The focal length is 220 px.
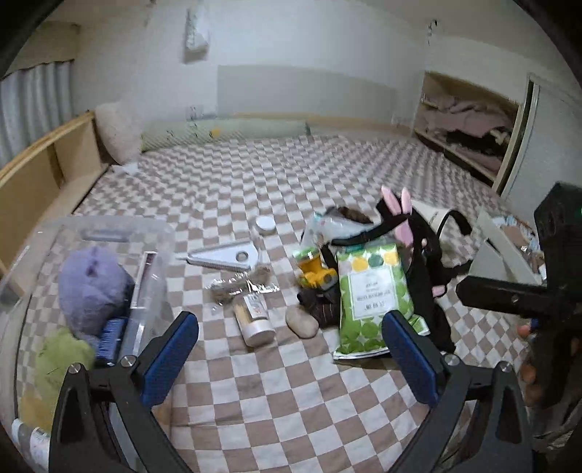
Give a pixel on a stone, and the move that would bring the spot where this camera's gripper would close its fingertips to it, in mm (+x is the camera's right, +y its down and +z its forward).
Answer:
(302, 320), offset (22, 84, 225)

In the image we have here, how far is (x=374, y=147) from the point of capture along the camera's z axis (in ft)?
3.506

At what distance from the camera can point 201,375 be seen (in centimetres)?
28.2

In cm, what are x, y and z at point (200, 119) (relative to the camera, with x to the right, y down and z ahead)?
(-47.9, -70.3, 99.4)

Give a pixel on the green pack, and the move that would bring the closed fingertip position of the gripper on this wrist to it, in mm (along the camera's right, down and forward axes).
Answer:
(371, 306), offset (122, 50, 177)

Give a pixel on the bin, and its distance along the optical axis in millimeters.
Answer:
(146,255), 231 millimeters

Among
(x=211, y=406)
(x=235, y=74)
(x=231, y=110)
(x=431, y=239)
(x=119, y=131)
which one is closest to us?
(x=211, y=406)

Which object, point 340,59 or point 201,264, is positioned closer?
point 201,264

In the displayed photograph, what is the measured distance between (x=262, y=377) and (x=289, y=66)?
1.327 metres

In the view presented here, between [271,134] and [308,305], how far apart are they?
0.963m

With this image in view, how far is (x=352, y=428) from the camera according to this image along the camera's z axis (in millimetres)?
232

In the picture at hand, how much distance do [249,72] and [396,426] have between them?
1.407m

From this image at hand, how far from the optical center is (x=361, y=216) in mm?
567

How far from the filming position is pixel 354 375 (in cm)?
29.9

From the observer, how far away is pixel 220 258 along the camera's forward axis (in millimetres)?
467

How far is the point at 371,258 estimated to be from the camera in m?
0.345

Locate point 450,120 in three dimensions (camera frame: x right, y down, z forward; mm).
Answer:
(1040, -826, 976)

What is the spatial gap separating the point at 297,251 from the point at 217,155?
63.8 cm

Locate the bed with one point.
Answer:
[255, 382]

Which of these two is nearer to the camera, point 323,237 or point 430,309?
point 430,309

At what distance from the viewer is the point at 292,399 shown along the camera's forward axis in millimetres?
269

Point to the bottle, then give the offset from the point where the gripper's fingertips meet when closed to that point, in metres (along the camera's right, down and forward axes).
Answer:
[255,320], offset (-0.051, 0.074, 0.195)
